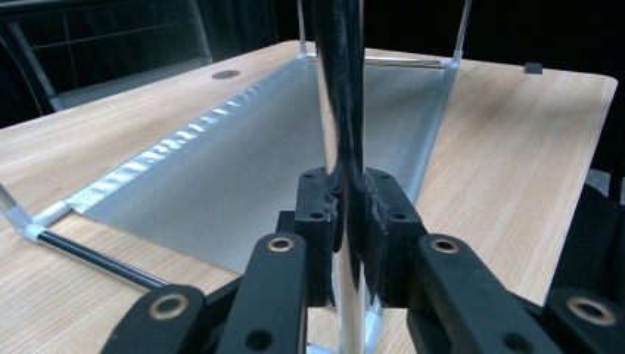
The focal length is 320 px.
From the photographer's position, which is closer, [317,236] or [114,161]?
[317,236]

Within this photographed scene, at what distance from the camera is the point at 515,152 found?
0.946 ft

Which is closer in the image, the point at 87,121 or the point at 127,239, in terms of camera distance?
the point at 127,239

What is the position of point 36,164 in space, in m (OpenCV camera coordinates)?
(-0.297, -0.014, 0.340)

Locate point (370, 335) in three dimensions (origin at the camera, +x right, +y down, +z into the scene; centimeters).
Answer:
(2.9, 8.0, 16.1)

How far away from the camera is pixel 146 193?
0.280 m

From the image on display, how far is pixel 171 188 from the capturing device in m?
0.284

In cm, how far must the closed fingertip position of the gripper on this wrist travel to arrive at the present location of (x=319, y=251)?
3.7

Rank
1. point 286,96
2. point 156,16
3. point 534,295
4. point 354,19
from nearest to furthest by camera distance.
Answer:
point 354,19 → point 534,295 → point 286,96 → point 156,16

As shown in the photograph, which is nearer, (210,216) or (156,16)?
(210,216)

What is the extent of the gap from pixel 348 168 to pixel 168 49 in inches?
76.26

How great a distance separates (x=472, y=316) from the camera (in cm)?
5.2

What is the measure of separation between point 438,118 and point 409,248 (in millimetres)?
313

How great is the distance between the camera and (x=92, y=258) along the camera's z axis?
8.64 inches

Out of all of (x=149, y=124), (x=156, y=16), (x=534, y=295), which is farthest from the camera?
(x=156, y=16)

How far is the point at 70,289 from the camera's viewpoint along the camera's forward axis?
0.655 ft

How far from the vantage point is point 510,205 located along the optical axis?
231 mm

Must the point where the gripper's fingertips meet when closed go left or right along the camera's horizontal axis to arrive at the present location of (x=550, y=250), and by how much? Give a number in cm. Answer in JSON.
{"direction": "right", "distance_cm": 13.7}

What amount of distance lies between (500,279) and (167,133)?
362 millimetres

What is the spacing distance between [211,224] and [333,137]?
182 millimetres

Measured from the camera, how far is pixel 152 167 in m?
0.317

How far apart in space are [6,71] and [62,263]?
1.596 meters

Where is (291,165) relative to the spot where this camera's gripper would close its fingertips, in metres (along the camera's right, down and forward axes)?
(-0.030, -0.018, 0.186)

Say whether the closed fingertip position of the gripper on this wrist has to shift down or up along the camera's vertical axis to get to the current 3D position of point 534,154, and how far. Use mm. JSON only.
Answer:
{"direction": "up", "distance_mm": 28}

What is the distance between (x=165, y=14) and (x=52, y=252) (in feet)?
5.798

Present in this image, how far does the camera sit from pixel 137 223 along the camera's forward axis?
0.813 ft

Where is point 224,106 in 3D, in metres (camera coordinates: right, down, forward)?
(-0.120, -0.096, 0.435)
